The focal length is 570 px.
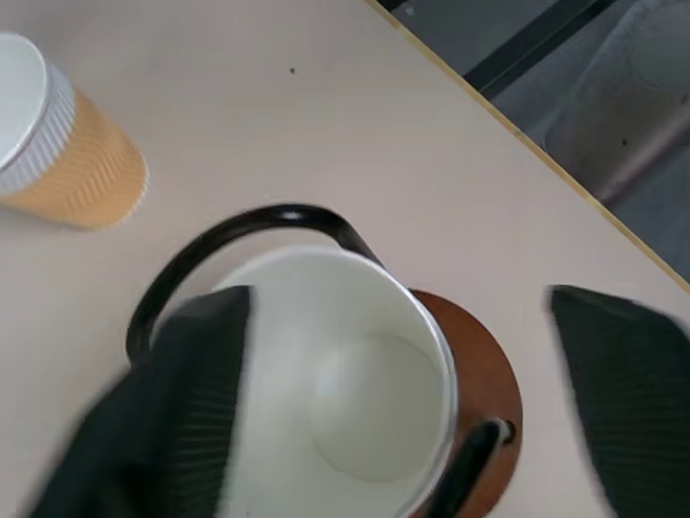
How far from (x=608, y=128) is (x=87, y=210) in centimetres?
35.8

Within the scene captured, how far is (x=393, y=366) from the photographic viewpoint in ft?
0.73

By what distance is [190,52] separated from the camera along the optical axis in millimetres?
310

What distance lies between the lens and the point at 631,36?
374mm

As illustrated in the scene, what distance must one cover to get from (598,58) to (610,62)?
0.048 feet

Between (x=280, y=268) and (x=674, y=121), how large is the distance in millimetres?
347

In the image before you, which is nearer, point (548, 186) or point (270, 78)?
point (548, 186)

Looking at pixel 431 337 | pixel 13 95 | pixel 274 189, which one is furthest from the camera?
pixel 274 189

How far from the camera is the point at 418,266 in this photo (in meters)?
0.25

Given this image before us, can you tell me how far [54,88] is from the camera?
22.5 cm

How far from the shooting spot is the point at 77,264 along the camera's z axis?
0.964 ft

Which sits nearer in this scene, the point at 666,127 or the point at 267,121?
the point at 267,121

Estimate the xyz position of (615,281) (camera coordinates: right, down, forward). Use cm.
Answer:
(10.8, 0.9, 22.7)

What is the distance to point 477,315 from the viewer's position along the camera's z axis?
0.24 meters

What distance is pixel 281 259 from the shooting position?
15.8 cm

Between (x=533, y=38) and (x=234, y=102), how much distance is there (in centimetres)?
86.5

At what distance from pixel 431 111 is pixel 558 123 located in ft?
0.85

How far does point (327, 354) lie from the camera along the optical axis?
0.22m

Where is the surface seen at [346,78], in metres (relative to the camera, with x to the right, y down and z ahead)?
(0.001, -0.090, 0.282)

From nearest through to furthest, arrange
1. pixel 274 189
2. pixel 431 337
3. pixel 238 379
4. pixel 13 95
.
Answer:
1. pixel 238 379
2. pixel 431 337
3. pixel 13 95
4. pixel 274 189

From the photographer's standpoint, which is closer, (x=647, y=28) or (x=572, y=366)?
(x=572, y=366)

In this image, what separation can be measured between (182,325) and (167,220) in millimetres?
217

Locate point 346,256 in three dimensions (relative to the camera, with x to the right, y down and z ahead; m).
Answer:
(0.000, -0.001, 0.153)
